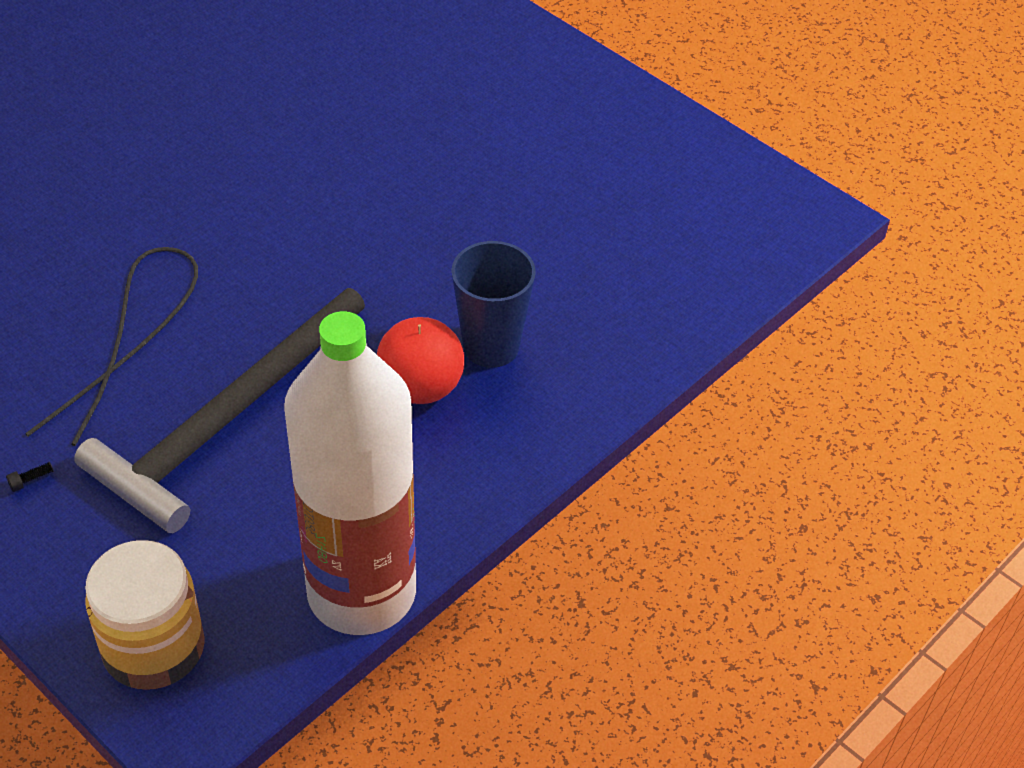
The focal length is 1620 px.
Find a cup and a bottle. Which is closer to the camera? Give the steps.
Cup: pixel (487, 317), depth ≈ 139.9 cm
Bottle: pixel (353, 481), depth ≈ 112.5 cm
Depths: 112.5 < 139.9
Answer: bottle
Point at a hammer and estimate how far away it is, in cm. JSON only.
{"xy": [202, 425], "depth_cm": 137.9}
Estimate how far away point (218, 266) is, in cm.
153.4
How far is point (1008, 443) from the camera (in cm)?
225.7
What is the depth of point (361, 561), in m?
1.200
